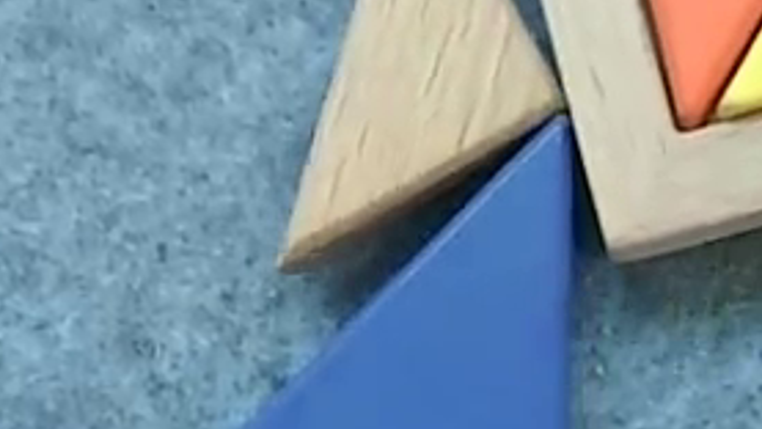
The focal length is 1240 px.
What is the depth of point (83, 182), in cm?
13.9
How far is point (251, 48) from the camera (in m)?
0.137
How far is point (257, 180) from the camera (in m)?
0.136
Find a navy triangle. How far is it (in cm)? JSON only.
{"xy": [403, 400], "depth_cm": 12.2}
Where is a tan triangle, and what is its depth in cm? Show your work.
Pixel: (427, 56)
Edges: (343, 45), (559, 109)
Size in pixels = √((559 − 343)² + (109 − 45)²) = 225 px
Physical size ≈ 2.3 cm
Depth = focal length × physical size ÷ size in pixels = 1240 × 2.3 ÷ 225 = 12.7 cm
